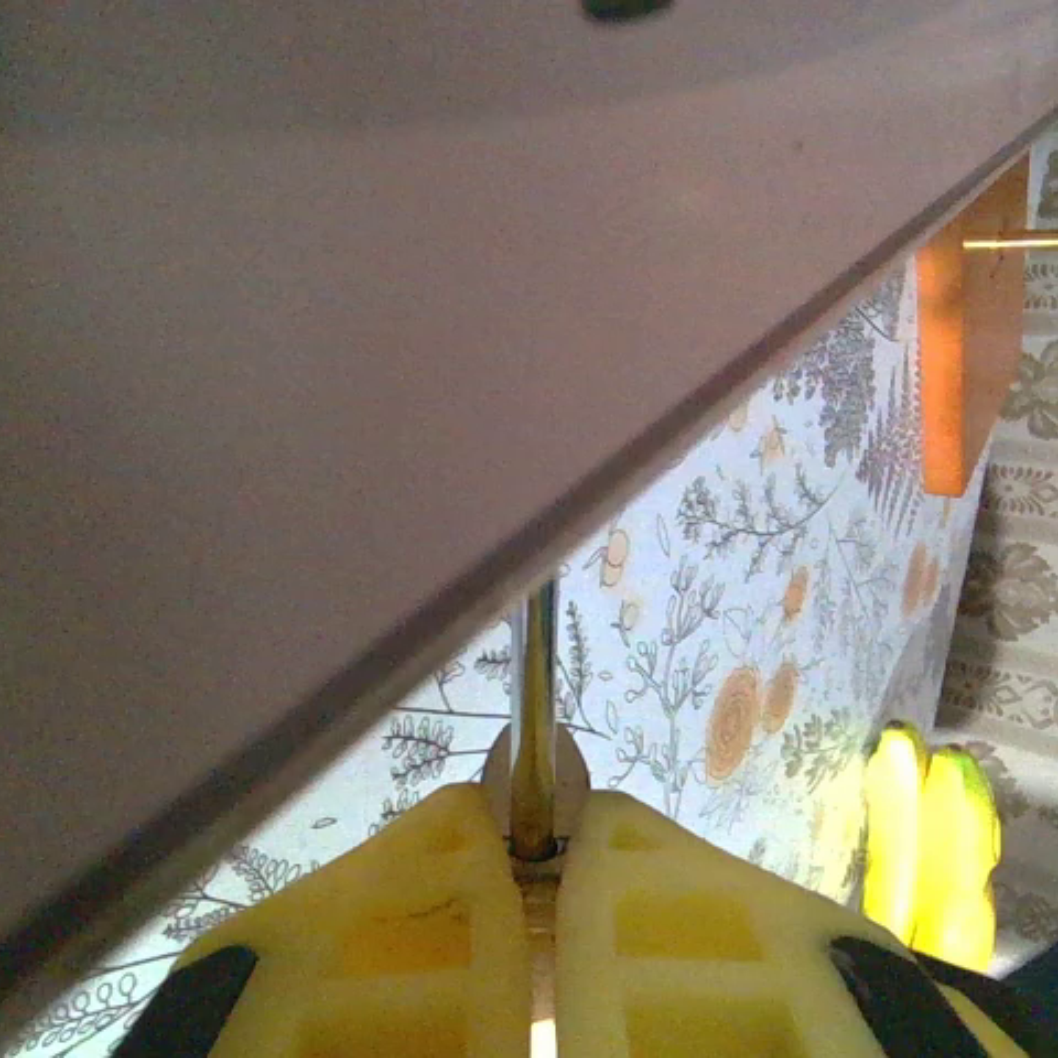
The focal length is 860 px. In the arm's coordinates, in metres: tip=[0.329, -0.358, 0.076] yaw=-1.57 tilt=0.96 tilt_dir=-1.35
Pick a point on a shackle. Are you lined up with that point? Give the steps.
Shackle: at (534, 706)
Where the gripper would land if lowered straight down: (233, 711)
Offset right in the image: about 0.004 m
Offset up in the image: about 0.014 m
Image right, in the arm's axes = (cos(yaw), sin(yaw)) = (cos(-1.57), sin(-1.57)) = (0.001, -1.000)
Image up, in the arm's axes = (-sin(yaw), cos(yaw)) = (1.000, 0.001)
Move = offset right * image right + offset up * image up = 0.004 * (0.001, -1.000) + 0.014 * (1.000, 0.001) = (0.014, -0.004) m
New position = tip + move = (0.329, -0.358) + (0.014, -0.004) = (0.343, -0.362) m
Distance to move = sqrt(0.014^2 + (-0.004)^2) = 0.015 m
Lined up (within 0.02 m)? 0.015 < 0.02, so yes
